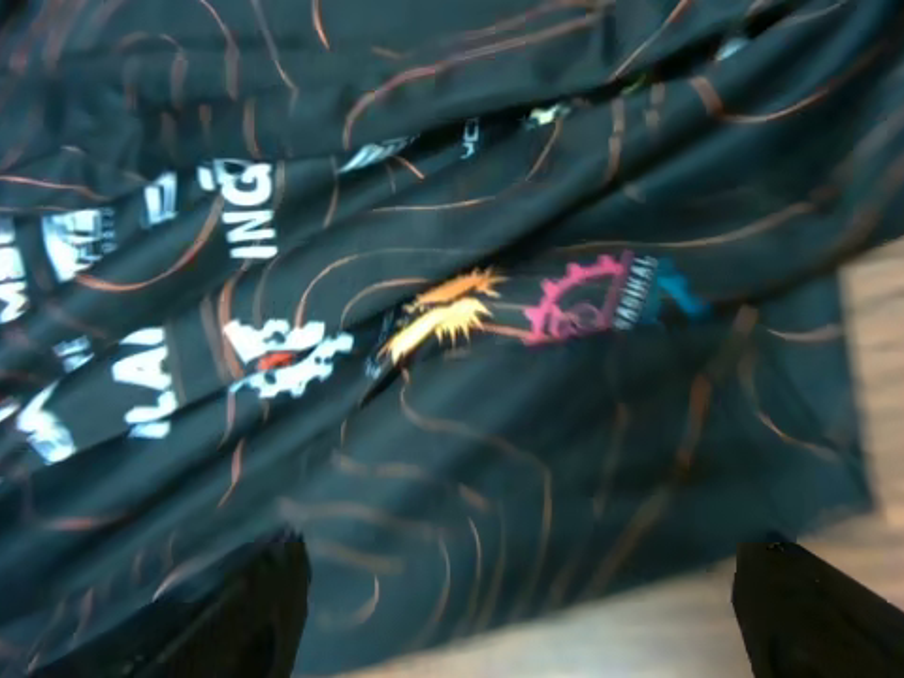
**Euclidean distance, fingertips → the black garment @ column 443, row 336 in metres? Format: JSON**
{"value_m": 0.090}

